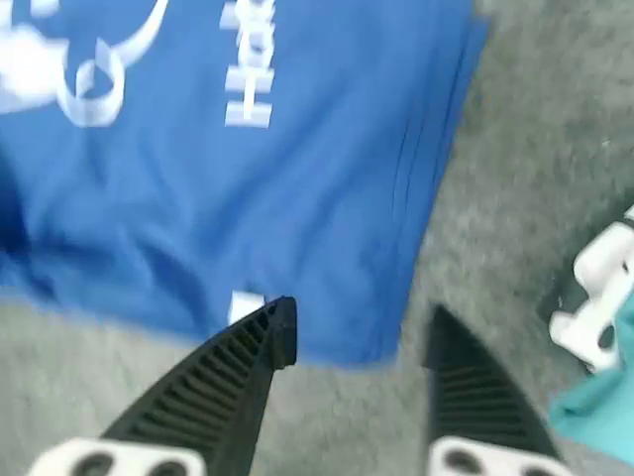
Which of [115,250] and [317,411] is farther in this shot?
[317,411]

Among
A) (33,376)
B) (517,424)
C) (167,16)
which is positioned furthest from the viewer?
(33,376)

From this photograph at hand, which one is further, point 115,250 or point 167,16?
point 115,250

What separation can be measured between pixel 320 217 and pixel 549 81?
0.370ft

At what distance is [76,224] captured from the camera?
19.7 centimetres

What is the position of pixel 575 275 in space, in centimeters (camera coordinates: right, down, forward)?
(10.6, 1.6, 19.2)

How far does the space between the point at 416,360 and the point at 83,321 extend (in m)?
0.165

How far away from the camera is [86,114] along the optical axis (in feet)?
0.609

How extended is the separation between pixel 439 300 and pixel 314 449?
0.338ft

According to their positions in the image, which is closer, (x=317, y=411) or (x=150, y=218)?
(x=150, y=218)

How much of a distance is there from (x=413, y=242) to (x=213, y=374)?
0.123 metres

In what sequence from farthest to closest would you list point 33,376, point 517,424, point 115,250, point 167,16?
point 33,376
point 115,250
point 167,16
point 517,424

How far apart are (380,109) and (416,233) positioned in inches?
2.19

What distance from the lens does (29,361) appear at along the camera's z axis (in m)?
0.224

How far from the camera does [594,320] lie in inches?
6.98

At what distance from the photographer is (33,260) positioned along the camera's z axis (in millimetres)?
200

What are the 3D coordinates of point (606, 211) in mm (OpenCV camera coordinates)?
(128, -12, 205)

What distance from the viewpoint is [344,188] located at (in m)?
0.190

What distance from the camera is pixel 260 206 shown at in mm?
193

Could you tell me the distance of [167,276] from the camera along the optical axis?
7.95 inches

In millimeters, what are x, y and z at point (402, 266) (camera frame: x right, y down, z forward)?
(35, 13, 202)

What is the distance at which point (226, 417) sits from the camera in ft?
0.284
